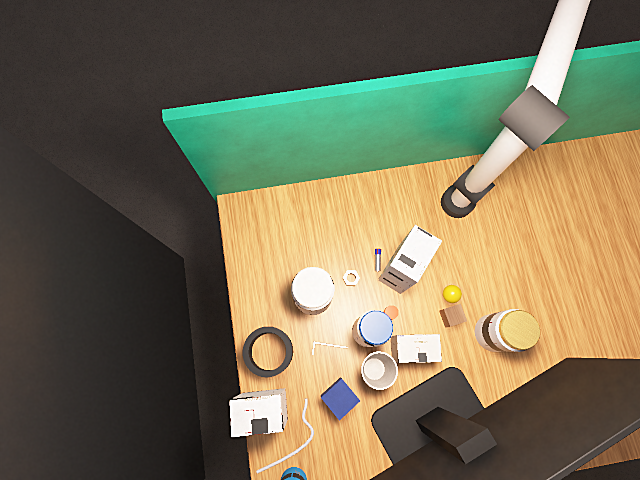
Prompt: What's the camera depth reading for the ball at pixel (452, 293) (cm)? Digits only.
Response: 94.1

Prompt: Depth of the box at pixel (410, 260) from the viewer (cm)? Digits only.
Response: 82.2

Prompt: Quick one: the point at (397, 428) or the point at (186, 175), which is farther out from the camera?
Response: point at (186, 175)

